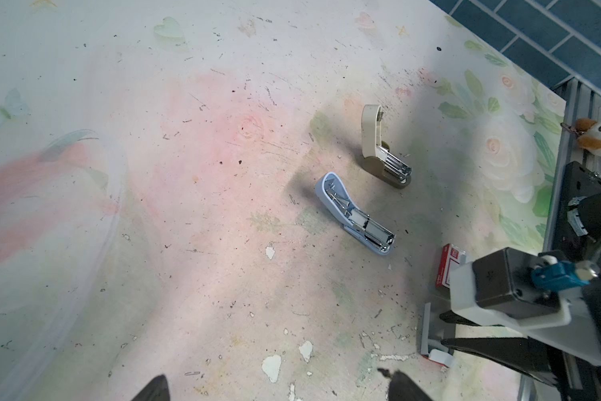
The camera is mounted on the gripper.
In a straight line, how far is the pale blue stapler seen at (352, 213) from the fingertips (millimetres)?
approx. 226 millimetres

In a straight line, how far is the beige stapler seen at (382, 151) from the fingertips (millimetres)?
approx. 291 millimetres

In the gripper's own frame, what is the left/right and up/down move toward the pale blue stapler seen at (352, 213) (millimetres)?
85 millimetres right; 30 millimetres down

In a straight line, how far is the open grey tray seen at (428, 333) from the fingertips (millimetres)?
approx. 250 millimetres

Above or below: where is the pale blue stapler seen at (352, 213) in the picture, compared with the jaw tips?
above

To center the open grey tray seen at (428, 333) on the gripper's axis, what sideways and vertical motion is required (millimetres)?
160 millimetres right; 129 millimetres down

